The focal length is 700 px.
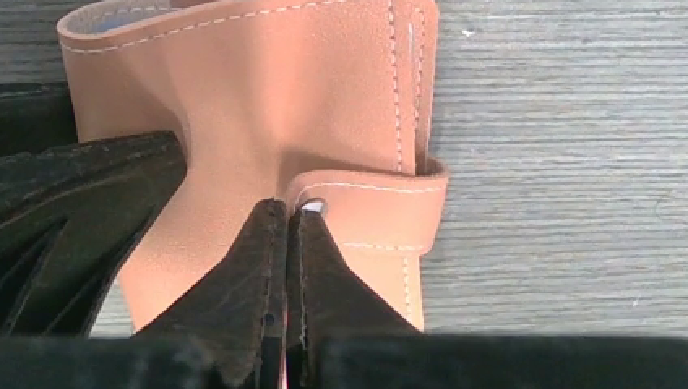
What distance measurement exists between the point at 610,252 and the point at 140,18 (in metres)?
0.142

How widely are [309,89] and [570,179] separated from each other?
0.081 metres

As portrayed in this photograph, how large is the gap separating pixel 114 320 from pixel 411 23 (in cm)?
11.9

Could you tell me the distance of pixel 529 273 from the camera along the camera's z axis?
20.3cm

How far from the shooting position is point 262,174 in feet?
0.507

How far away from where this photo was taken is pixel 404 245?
0.168 m

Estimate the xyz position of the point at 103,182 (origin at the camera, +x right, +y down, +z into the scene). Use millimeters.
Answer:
(-44, -2, 126)

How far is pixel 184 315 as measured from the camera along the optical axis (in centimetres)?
8.9

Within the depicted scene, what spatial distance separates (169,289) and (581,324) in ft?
0.404

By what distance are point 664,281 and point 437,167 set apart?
90 mm

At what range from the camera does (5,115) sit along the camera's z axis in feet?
0.426

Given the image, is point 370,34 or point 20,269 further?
point 370,34

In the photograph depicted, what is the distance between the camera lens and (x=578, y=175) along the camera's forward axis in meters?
0.186

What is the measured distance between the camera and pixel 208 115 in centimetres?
14.5

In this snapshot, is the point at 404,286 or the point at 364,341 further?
the point at 404,286

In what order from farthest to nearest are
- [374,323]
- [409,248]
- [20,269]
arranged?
[409,248]
[20,269]
[374,323]

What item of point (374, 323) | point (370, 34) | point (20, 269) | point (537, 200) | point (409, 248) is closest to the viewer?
point (374, 323)

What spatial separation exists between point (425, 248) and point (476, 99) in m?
0.038

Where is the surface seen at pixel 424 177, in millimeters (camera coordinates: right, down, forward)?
(18, -4, 160)

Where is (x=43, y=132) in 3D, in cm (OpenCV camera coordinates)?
(-6.2, -1.3, 13.9)

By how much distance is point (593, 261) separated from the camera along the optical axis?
204 mm

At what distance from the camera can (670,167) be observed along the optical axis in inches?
7.41

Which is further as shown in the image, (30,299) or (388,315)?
(30,299)
